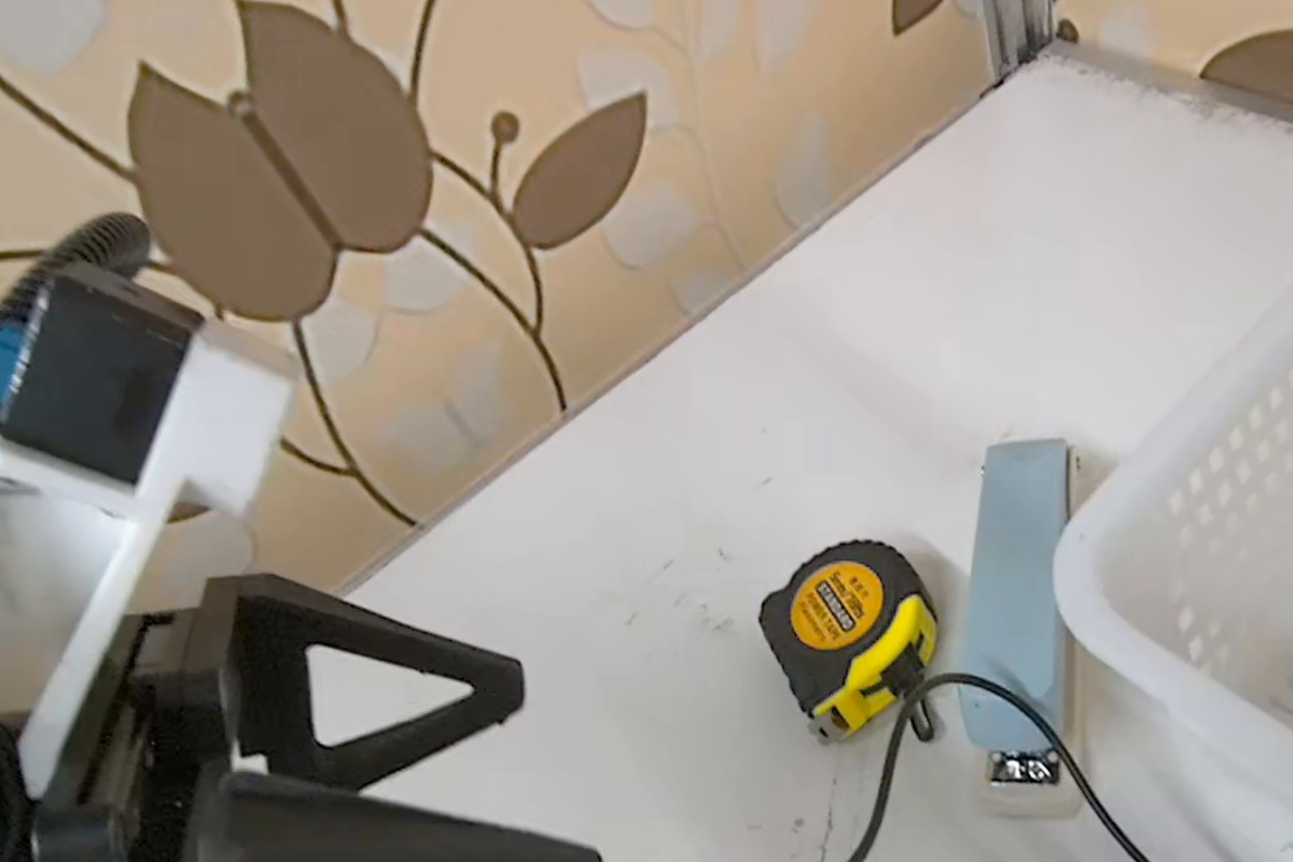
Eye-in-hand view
Does the tape measure measure wider than 11 cm across? Format: JSON Answer: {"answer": false}
